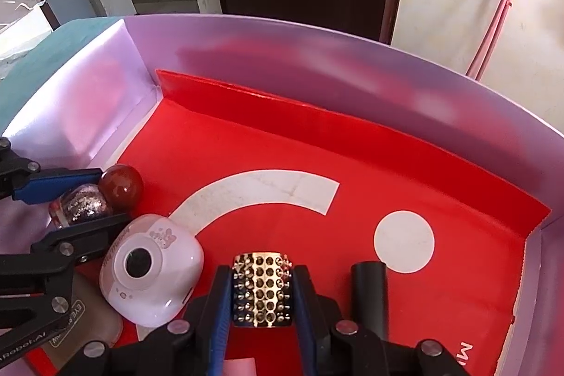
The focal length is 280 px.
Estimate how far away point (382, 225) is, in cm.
12.8
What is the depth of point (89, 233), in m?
0.115
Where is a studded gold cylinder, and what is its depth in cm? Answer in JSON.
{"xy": [263, 291], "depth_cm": 10.3}
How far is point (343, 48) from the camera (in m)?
0.104
